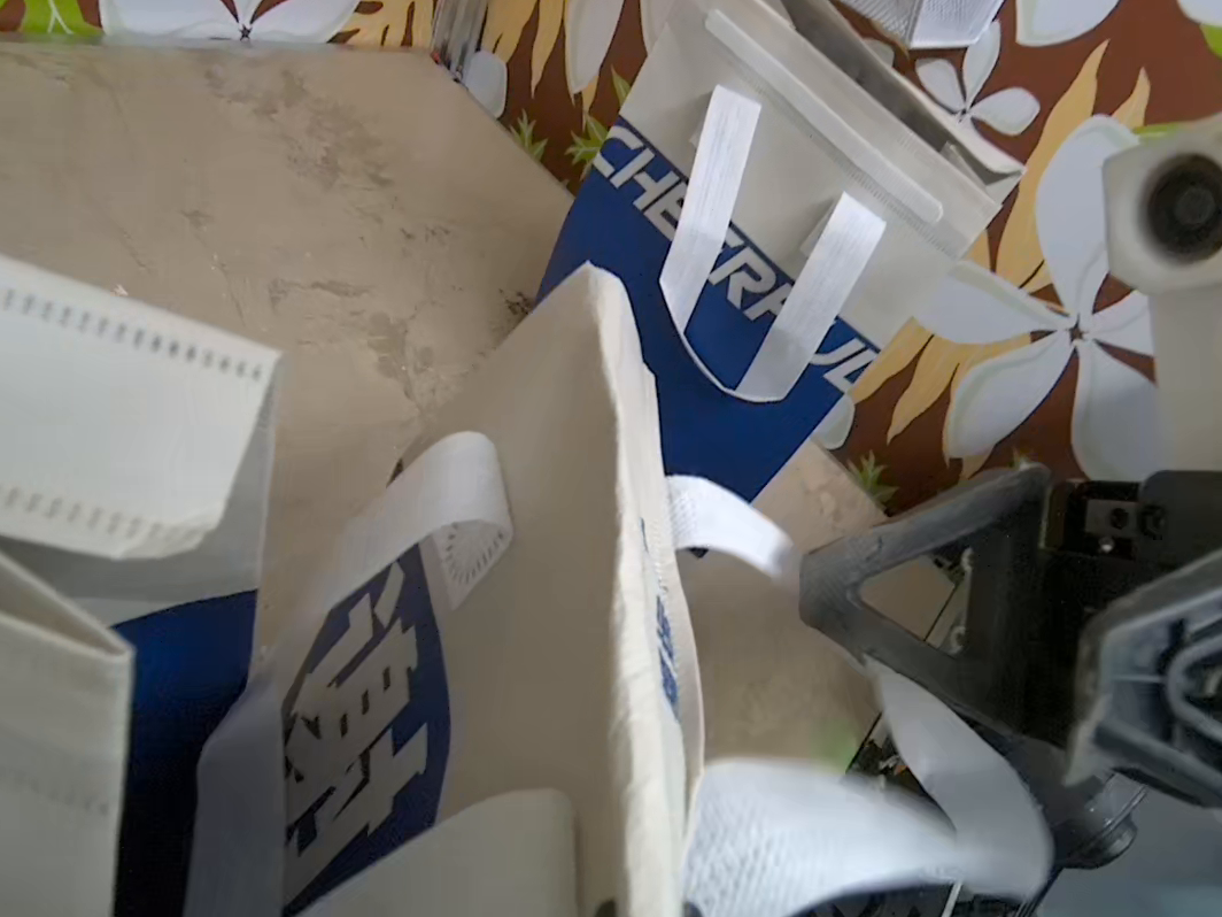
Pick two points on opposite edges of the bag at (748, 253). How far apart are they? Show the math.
Actual size ~ 19.3 cm
Edge pixels: (596, 156), (888, 342)
Size in the image = sqrt((888 - 596)**2 + (342 - 156)**2) = 346 px
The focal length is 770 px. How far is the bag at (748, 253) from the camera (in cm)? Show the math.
Depth = focal length * actual size / size in the image = 770 * 19.3 / 346 = 43.0 cm
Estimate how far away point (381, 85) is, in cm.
70.3
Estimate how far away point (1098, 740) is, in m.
0.12
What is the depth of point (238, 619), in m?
0.18
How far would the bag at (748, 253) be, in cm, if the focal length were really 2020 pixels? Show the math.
Depth = focal length * actual size / size in the image = 2020 * 19.3 / 346 = 112.7 cm
